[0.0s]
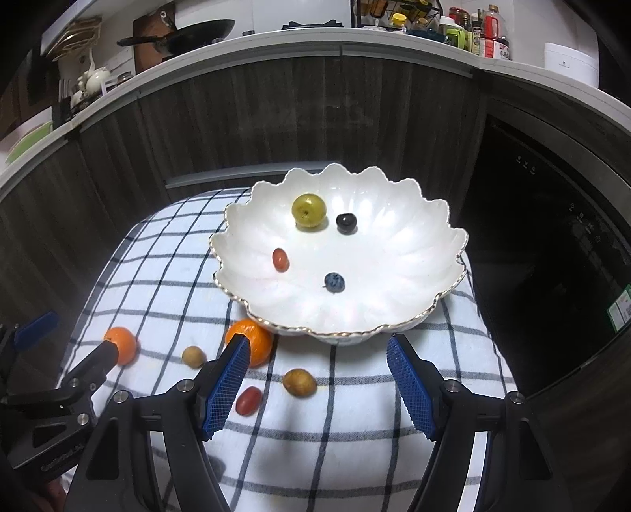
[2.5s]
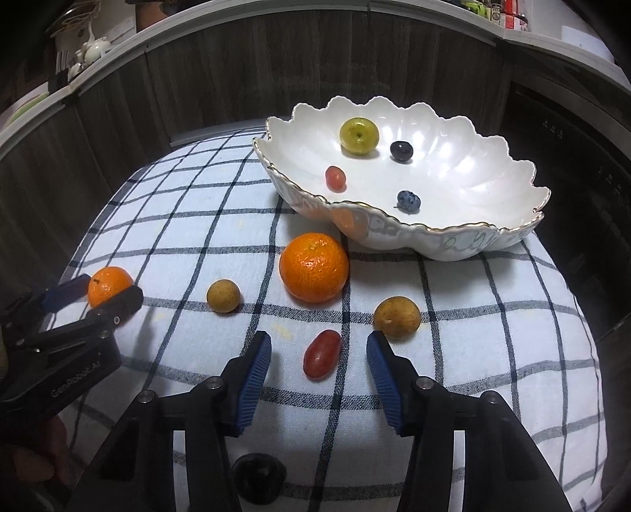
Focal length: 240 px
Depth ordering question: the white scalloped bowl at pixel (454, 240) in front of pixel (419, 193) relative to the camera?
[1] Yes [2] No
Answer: 1
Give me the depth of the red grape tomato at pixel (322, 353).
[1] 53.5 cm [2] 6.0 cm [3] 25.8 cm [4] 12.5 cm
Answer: 4
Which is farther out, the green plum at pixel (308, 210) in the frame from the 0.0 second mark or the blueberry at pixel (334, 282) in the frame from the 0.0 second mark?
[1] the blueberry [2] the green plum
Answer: 2
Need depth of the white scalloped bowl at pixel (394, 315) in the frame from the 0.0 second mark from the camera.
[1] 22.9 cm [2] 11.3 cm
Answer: 1
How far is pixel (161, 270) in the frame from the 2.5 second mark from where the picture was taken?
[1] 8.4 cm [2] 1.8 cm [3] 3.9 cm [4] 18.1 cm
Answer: 4
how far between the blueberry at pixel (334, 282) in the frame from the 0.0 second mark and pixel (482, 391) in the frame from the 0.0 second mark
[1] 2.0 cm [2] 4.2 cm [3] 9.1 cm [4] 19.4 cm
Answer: 4
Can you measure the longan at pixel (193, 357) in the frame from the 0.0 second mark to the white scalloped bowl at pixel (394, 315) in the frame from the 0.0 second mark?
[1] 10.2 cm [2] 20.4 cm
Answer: 2
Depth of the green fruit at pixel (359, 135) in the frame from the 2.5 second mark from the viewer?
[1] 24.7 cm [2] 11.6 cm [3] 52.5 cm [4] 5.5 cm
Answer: 1
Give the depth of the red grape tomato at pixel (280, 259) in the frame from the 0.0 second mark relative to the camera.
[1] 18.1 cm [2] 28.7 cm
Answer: 2
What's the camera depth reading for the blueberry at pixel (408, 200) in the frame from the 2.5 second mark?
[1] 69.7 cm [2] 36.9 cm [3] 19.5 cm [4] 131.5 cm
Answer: 3
